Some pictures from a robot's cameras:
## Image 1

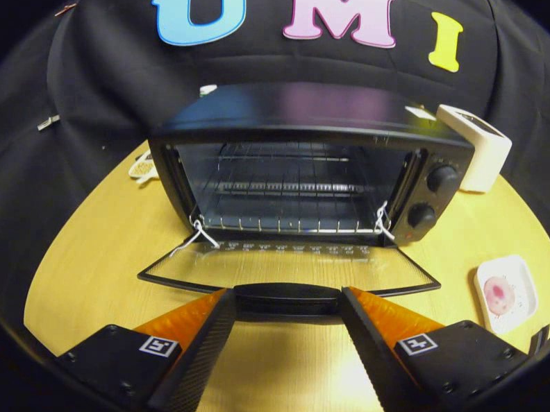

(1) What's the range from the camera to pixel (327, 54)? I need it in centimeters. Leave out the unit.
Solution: 53.3
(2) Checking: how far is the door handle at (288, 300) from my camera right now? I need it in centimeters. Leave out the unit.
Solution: 14.2
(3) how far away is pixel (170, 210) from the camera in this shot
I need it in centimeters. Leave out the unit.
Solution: 39.5
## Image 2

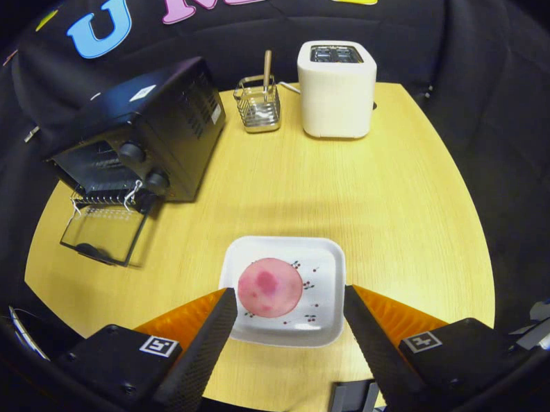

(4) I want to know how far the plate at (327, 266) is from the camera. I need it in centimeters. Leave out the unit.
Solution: 27.2
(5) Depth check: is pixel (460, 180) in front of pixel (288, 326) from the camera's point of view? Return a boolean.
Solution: false
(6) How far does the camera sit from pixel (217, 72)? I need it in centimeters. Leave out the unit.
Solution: 62.4
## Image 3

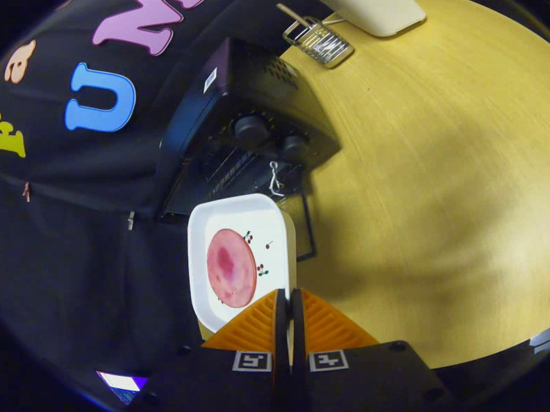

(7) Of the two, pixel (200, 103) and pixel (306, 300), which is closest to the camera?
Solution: pixel (306, 300)
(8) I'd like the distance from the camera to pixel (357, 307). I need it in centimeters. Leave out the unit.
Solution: 26.1
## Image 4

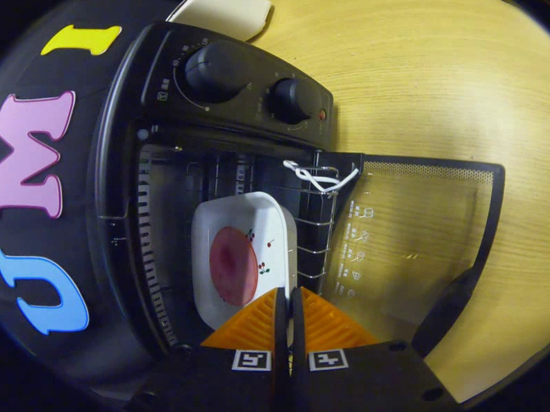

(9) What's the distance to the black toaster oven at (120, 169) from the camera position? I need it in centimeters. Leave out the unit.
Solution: 8.5
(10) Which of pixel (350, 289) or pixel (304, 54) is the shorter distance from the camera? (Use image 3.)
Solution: pixel (350, 289)
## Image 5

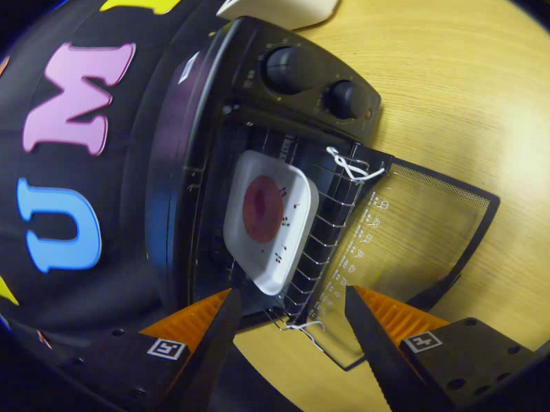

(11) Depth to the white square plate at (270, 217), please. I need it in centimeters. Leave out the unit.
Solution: 24.2
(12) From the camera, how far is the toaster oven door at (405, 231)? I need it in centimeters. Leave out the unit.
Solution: 20.8
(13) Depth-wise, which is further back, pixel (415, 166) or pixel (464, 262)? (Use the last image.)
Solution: pixel (415, 166)
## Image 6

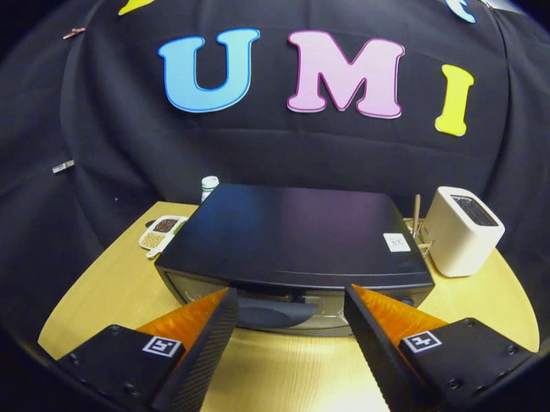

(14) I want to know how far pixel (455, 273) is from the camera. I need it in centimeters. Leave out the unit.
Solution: 35.7
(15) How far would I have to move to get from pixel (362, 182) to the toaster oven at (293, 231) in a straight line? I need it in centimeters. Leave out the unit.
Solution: 59.4
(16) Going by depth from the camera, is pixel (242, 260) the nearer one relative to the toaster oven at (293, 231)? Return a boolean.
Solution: true
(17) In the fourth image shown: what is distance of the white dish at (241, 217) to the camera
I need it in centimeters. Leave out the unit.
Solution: 19.5
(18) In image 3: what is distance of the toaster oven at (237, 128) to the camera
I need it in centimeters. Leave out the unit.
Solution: 22.3
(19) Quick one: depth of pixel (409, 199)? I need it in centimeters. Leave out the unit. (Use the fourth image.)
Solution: 17.3
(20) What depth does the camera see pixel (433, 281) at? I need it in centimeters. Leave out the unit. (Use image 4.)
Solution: 15.7
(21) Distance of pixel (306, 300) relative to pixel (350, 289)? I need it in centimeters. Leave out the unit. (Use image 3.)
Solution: 17.8
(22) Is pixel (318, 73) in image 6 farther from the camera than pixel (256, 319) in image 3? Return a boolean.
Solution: true
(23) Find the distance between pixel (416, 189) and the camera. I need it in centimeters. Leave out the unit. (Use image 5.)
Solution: 19.9
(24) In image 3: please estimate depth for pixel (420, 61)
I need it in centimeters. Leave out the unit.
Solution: 21.2
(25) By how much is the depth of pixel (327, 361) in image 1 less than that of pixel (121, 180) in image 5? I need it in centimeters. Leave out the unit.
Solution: 36.2
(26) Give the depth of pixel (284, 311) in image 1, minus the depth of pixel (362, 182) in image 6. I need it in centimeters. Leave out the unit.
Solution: -64.2
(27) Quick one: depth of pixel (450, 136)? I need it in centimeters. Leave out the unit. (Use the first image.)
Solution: 17.7
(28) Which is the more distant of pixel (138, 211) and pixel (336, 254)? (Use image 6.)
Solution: pixel (138, 211)
